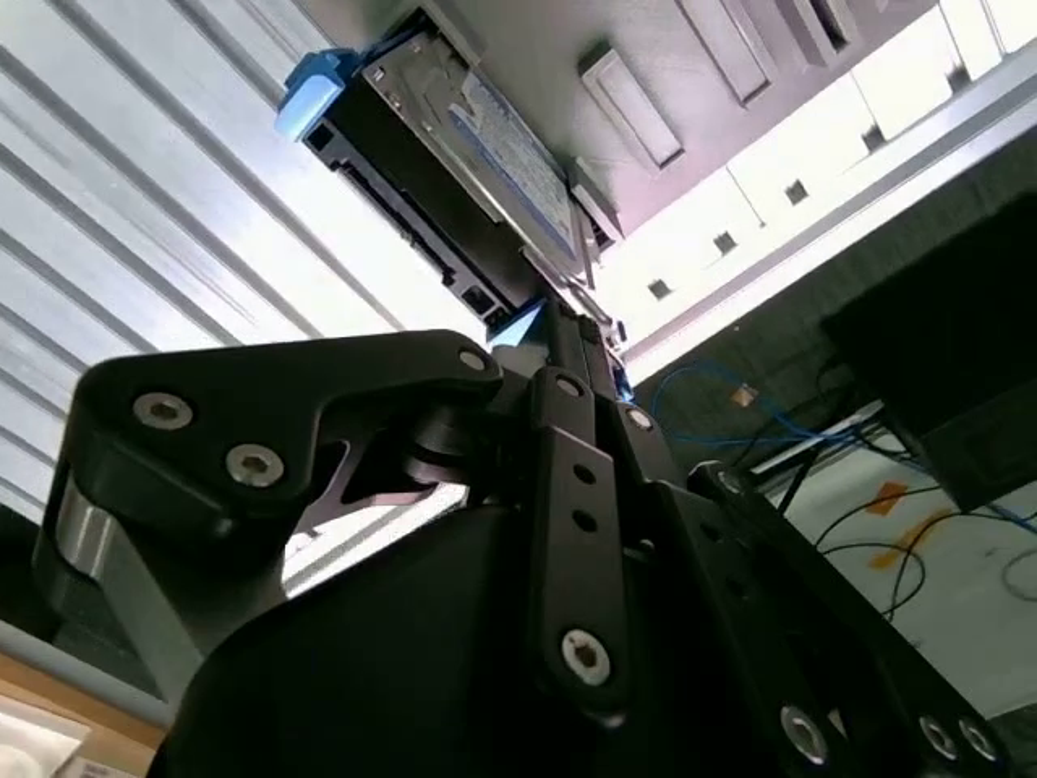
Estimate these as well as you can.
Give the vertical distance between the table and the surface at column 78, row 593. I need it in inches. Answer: 10.1
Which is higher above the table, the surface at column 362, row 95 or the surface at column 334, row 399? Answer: surface at column 334, row 399
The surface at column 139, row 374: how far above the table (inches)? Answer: 9.6
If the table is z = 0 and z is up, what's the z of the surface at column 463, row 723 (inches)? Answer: 10.9
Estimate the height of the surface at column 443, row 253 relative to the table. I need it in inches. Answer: 6.1
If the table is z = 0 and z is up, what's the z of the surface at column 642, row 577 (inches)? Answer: 9.8
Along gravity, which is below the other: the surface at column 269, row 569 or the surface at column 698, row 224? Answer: surface at column 698, row 224
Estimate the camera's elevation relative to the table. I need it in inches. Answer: 12.2
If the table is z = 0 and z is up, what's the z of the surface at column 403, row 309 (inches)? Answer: 0.0
